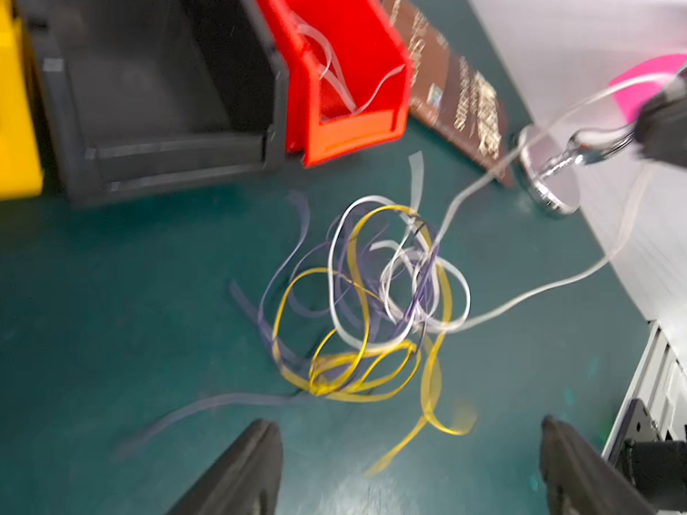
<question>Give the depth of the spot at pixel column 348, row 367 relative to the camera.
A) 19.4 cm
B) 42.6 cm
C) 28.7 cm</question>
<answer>C</answer>
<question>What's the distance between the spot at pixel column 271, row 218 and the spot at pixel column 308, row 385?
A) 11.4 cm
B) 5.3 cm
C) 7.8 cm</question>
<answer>A</answer>
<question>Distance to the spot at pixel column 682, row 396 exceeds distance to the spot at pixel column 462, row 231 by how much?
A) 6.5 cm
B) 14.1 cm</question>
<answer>B</answer>
